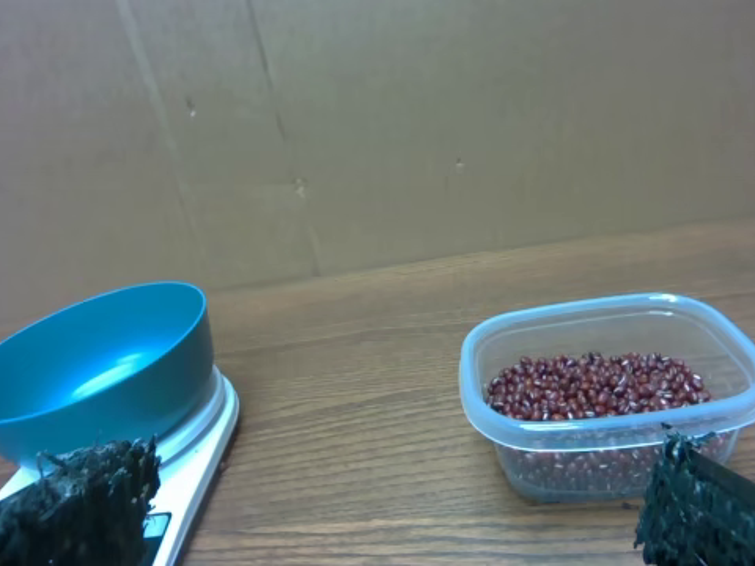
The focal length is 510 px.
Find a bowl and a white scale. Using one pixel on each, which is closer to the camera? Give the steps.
Bowl: at (573, 461), depth ≈ 25.6 cm
White scale: at (192, 447), depth ≈ 35.2 cm
Comparison: 25.6 < 35.2
Closer to the camera: bowl
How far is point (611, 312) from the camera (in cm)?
33.3
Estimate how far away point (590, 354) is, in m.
0.34
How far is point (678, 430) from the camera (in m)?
0.23
